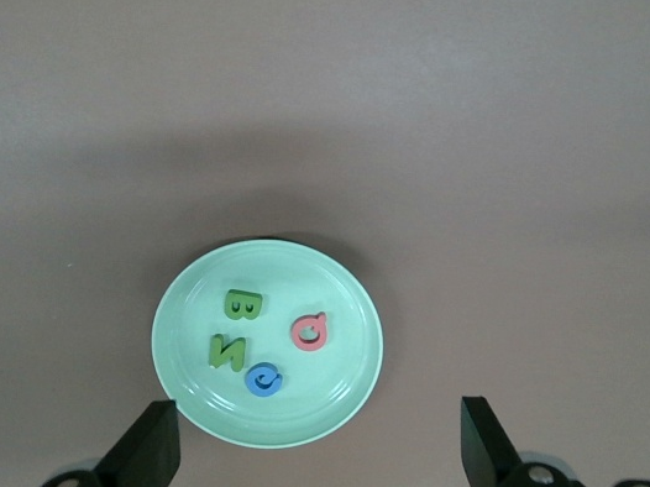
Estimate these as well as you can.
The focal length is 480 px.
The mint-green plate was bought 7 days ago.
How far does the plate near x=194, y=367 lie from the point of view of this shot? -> about 43.1 centimetres
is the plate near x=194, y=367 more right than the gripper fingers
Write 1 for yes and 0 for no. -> 0
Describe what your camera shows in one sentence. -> A round mint-green plate holding two green letters, a pink letter and a blue letter sits on a plain greyish-brown surface, with the black fingers of a gripper at the bottom edge.
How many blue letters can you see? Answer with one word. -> One
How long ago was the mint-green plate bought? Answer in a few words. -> 7 days ago
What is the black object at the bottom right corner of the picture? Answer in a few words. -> Part of your gripper
